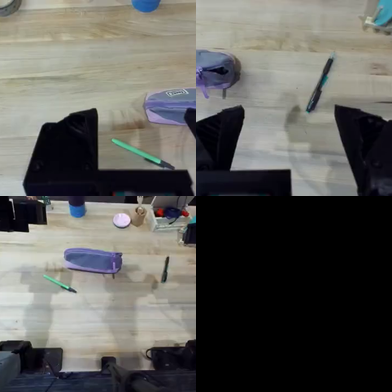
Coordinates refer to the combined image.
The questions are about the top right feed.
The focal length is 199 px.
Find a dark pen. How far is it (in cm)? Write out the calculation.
Pixel: (320, 81)
Opposite edges: (308, 112), (333, 53)
Size in pixels = sqrt((333 - 308)^2 + (112 - 53)^2) = 64 px
True size: about 14.3 cm
Depth = focal length * true size / size in pixels = 199 * 14.3 / 64 = 44.5 cm
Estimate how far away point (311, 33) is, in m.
0.458
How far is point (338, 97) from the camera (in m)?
0.438
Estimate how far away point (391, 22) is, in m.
0.376
